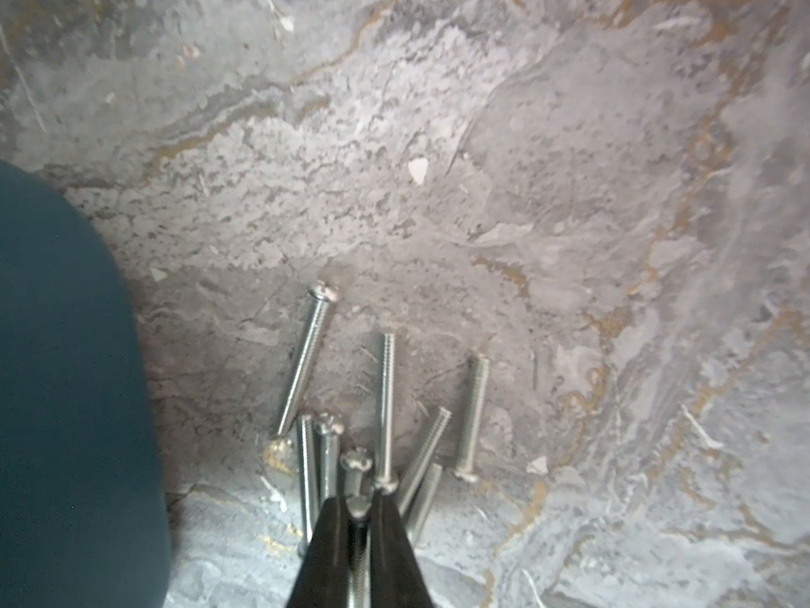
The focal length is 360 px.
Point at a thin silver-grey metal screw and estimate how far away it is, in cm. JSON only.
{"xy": [323, 293], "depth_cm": 9.2}
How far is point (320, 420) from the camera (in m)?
0.105
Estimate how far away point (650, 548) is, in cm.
10.8
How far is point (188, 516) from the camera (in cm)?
11.4
